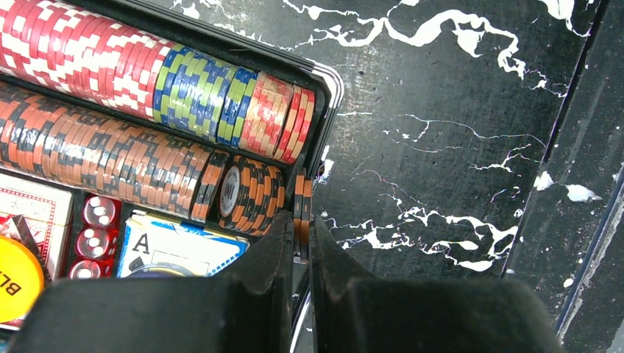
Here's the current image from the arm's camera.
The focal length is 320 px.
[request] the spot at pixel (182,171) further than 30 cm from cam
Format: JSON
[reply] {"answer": false}
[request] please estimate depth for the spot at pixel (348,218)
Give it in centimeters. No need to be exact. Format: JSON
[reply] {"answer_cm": 21}
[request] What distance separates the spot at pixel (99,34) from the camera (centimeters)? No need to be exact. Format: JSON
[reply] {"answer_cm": 13}
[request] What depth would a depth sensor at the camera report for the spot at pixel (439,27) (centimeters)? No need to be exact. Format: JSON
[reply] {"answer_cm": 19}
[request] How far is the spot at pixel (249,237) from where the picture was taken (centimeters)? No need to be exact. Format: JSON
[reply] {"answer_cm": 18}
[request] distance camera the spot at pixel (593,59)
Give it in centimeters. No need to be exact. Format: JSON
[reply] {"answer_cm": 21}
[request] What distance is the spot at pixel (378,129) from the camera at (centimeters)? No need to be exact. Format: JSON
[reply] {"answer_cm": 20}
